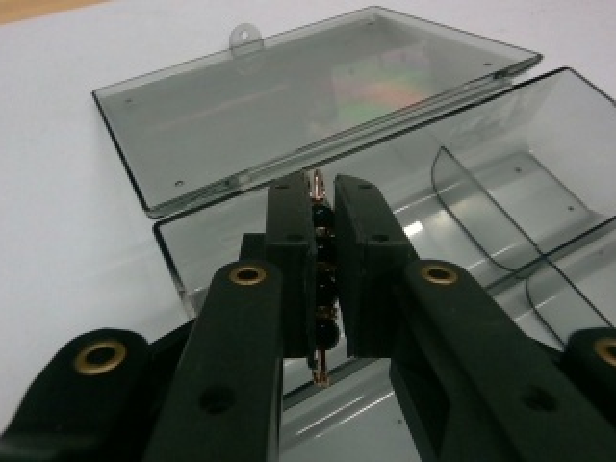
Along the camera's viewing axis, the point at x=166, y=93 is 22.7 cm out.
From where the picture was taken, the point at x=47, y=220 is about 18.0 cm away.
The point at x=561, y=253 appears at a camera distance of 17.0 cm.
